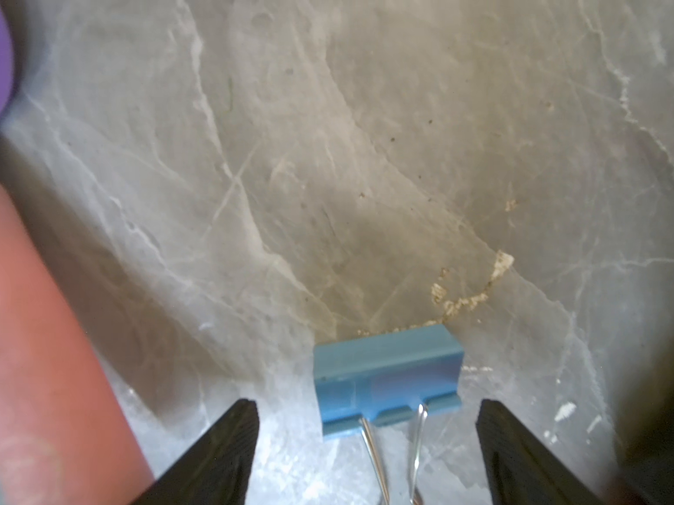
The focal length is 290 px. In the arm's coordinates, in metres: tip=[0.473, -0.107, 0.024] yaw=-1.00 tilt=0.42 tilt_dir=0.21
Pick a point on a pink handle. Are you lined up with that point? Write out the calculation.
Pink handle: at (70, 467)
Spot straight below the gripper: (361, 411)
Offset right in the image ~ -0.074 m
Offset up in the image ~ 0.003 m
Image right, in the arm's axes = (cos(yaw), sin(yaw)) = (cos(-1.00), sin(-1.00)) = (0.540, -0.841)
Image up, in the arm's axes = (-sin(yaw), cos(yaw)) = (0.841, 0.540)
Move = offset right * image right + offset up * image up = -0.074 * (0.540, -0.841) + 0.003 * (0.841, 0.540) = (-0.037, 0.064) m
New position = tip + move = (0.473, -0.107) + (-0.037, 0.064) = (0.436, -0.043) m
Length of the move = sqrt((-0.037)**2 + 0.064**2) = 0.074 m
Lined up (within 0.02 m)? 0.074 >= 0.02, so no
